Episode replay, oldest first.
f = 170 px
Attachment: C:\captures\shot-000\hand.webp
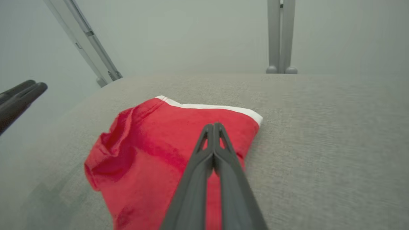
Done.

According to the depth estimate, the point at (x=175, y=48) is 77.0 centimetres from the camera.
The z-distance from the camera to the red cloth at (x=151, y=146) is 18.5 centimetres.
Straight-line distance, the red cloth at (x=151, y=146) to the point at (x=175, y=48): 68.5 centimetres.
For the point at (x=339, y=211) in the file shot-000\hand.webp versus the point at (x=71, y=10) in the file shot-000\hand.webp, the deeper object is the point at (x=71, y=10) in the file shot-000\hand.webp.
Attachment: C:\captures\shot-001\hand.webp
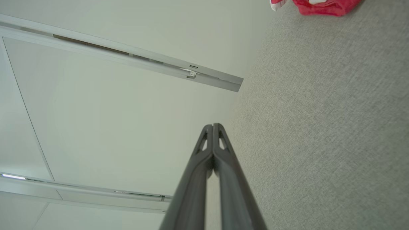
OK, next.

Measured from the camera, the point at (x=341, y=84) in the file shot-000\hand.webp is 25.5 centimetres away.
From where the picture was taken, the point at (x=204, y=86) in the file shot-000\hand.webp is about 36.0 centimetres away.
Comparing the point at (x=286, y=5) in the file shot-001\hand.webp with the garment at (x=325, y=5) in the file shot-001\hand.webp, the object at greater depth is the point at (x=286, y=5) in the file shot-001\hand.webp.
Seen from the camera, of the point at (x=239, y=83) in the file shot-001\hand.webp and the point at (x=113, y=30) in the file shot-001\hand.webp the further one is the point at (x=239, y=83) in the file shot-001\hand.webp.
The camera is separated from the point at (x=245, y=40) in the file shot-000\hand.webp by 59.9 centimetres.
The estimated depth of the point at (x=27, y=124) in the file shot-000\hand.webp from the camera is 74.5 centimetres.
